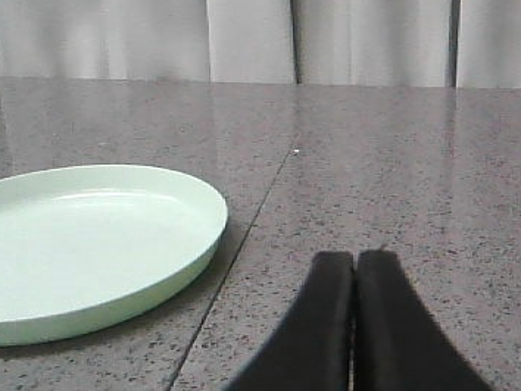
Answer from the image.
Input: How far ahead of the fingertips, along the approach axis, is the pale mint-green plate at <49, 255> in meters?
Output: approximately 0.260m
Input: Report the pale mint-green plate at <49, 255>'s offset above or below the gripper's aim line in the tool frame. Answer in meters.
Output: down by 0.149m
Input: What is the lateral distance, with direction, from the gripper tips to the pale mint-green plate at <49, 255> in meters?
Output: left by 0.173m
